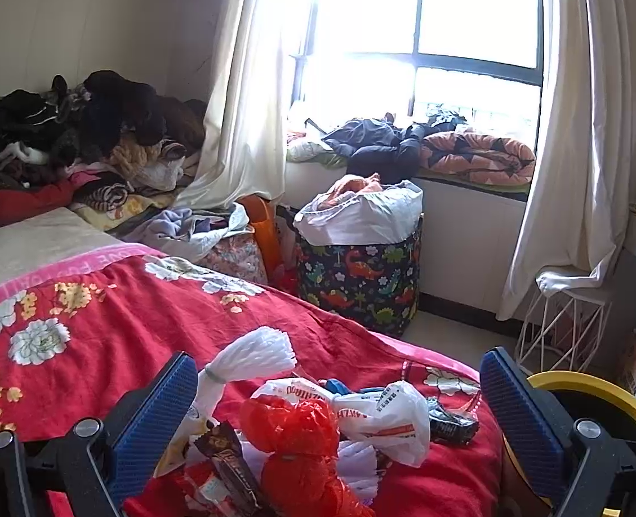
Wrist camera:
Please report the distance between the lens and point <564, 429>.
0.06 m
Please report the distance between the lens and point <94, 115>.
1.30 m
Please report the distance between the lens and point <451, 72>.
1.88 m
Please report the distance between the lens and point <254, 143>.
1.75 m
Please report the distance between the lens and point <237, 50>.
1.55 m
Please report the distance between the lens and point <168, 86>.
2.22 m
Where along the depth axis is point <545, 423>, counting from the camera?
0.06 m
